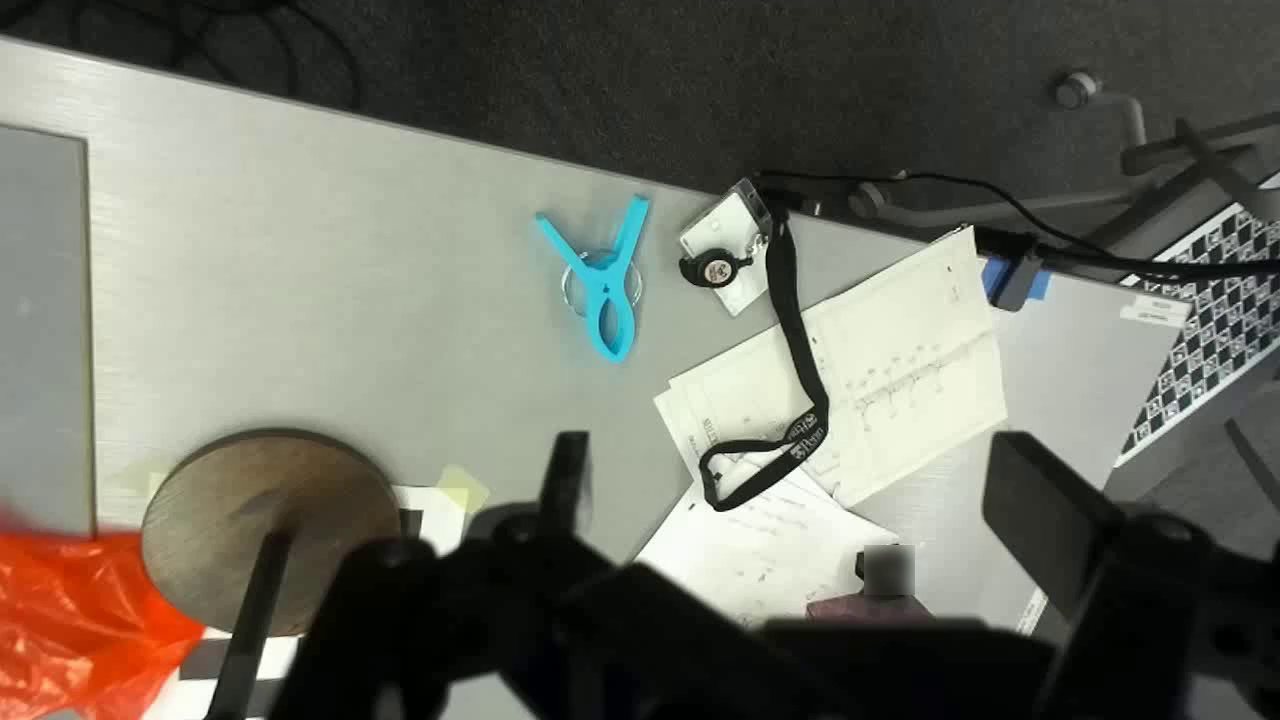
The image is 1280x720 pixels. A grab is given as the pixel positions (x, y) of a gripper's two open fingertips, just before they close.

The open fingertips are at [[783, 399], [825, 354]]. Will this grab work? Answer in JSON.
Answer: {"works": false, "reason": "off_balance"}

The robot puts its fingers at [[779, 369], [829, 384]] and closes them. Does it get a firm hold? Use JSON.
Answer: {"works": true}

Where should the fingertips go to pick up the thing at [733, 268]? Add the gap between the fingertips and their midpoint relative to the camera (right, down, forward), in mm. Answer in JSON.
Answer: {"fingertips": [[769, 344], [820, 332]], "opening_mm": 45, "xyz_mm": [125, -18, 600]}

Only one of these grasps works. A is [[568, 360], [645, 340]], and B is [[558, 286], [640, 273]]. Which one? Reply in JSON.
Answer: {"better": "B", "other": "off_balance"}

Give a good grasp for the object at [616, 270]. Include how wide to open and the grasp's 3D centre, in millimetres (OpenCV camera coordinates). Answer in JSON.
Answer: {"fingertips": [[565, 291], [636, 275]], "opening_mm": 54, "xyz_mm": [-30, -57, 540]}

